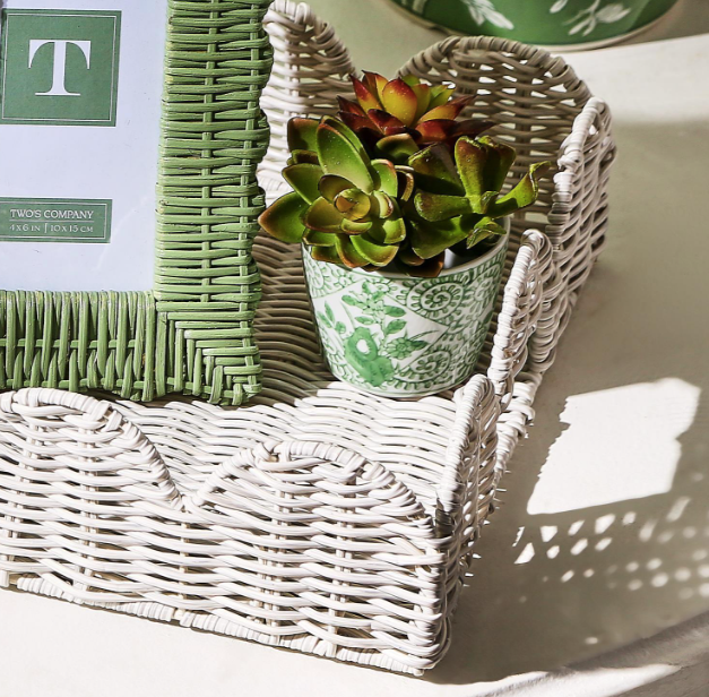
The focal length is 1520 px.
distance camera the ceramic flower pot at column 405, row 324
about 72.3 cm
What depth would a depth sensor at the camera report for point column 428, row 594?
about 64.5 cm
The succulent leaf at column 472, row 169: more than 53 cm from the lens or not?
yes
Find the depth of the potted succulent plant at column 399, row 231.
about 69.2 cm
